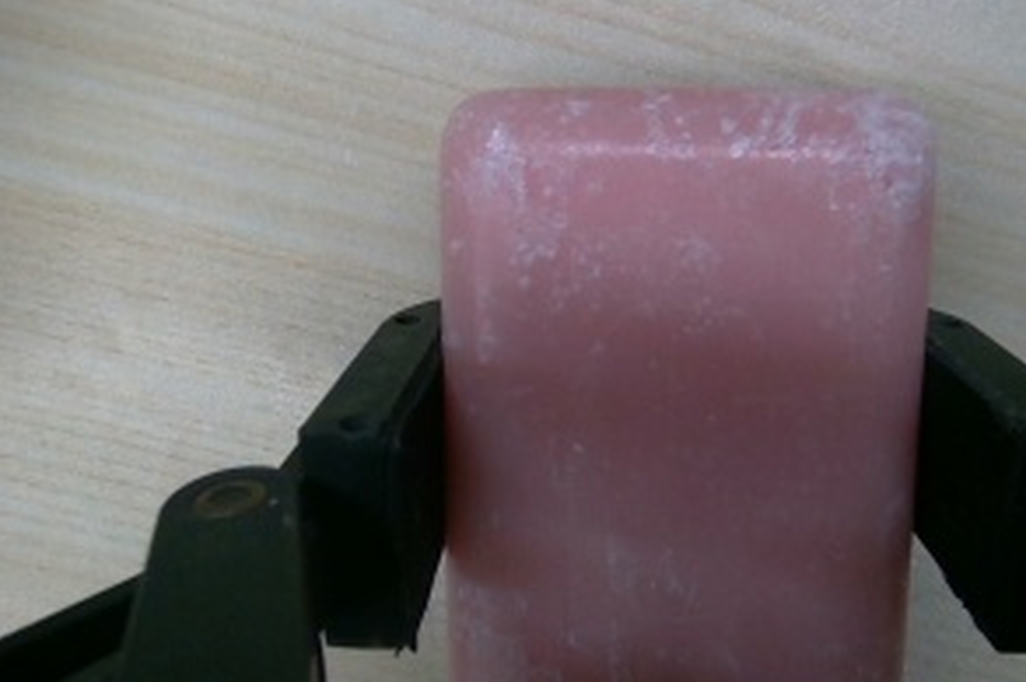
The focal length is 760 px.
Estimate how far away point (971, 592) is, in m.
0.075
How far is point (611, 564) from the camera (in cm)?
7.9
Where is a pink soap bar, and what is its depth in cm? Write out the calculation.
Location: (688, 229)
Edges: (449, 409), (915, 409)
Size in pixels = 915 − 449 = 466 px
Physical size ≈ 4.8 cm
Distance = focal length × physical size / size in pixels = 760 × 4.8 / 466 = 7.8 cm
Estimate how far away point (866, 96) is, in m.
0.074
